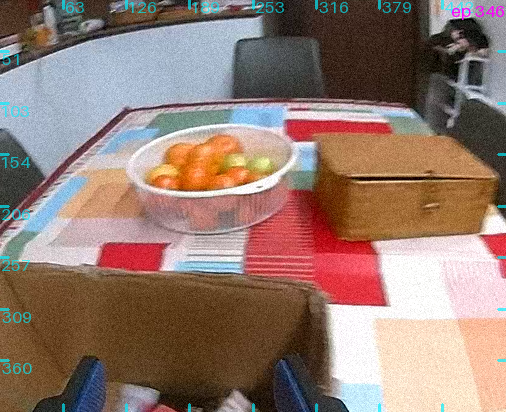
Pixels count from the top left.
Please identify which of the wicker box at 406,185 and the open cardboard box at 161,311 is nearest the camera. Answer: open cardboard box
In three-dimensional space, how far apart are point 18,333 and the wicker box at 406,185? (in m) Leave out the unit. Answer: 0.452
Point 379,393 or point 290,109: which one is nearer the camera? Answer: point 379,393
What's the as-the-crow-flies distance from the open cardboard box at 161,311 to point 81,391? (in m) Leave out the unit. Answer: 0.153
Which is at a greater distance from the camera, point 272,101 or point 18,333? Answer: point 272,101
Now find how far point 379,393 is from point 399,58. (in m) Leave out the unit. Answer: 2.327
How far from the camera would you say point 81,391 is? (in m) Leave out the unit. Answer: 0.083
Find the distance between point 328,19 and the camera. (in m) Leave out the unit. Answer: 2.095
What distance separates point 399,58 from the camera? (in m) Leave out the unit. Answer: 2.164
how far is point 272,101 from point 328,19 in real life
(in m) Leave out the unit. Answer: 1.383
